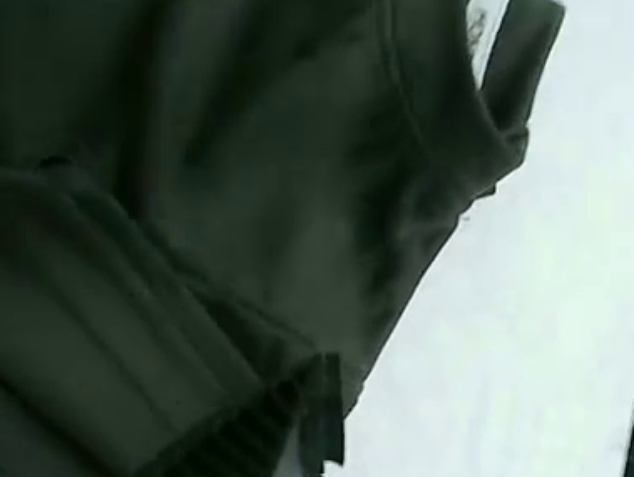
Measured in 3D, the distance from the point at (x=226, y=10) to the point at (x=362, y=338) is 4 in.
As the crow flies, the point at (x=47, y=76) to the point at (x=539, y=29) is 5 in.
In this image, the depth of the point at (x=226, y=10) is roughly 8 in.
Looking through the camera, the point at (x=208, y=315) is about 7 in away.
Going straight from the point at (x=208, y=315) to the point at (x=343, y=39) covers 3 in.
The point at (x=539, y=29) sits 7 in from the camera.
